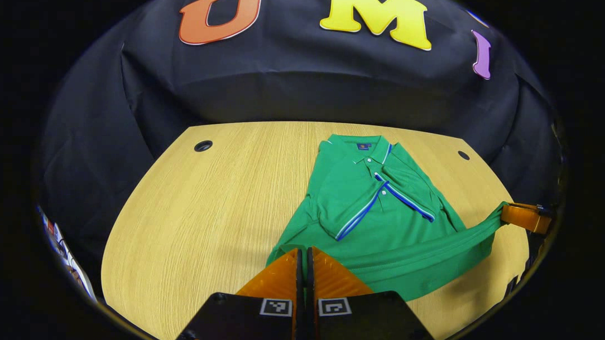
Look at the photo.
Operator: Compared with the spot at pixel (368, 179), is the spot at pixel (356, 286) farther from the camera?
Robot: nope
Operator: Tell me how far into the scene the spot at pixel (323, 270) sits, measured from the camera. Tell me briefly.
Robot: The distance between the lens and the spot at pixel (323, 270) is 0.102 m.
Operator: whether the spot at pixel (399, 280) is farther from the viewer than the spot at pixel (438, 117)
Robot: nope
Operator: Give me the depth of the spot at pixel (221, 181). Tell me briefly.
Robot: From where the picture was taken, the spot at pixel (221, 181) is about 0.320 m away.
